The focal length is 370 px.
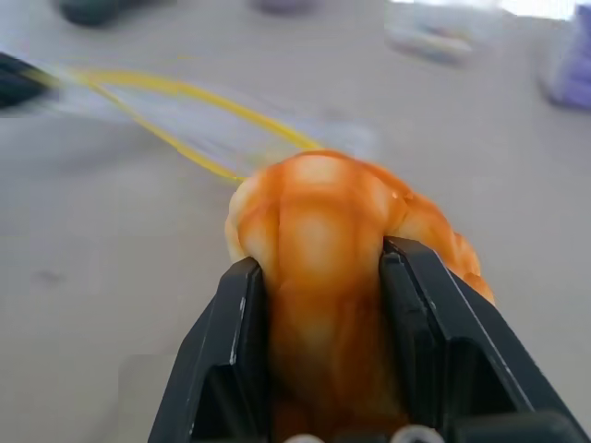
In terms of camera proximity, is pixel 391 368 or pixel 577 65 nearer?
pixel 391 368

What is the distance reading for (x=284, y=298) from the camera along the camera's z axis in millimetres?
74

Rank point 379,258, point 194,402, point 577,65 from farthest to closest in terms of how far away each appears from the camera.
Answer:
point 577,65
point 379,258
point 194,402

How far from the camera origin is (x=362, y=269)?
7.5 centimetres

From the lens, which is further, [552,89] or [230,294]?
[552,89]

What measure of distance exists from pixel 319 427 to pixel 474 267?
6.9 cm

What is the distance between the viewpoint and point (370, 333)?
0.07 metres

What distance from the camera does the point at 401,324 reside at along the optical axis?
0.07m

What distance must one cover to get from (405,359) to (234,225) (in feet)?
0.16

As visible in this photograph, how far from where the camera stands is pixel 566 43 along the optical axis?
0.960 ft

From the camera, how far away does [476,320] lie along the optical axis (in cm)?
6.2

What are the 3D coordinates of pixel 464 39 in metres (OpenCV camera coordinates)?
(0.172, -0.186, 0.367)

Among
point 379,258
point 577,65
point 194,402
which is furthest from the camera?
point 577,65

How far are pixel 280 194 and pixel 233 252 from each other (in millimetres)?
21

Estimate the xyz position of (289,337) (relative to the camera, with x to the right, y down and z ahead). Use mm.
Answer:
(-1, 23, 72)

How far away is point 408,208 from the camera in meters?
0.10

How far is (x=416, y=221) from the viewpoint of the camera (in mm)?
98

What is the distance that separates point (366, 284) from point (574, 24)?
34.2 cm

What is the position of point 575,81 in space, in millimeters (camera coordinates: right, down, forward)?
(226, -113, 291)

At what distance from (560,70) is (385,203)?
30.0cm

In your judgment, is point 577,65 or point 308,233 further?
point 577,65

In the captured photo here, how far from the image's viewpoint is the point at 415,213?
99 millimetres
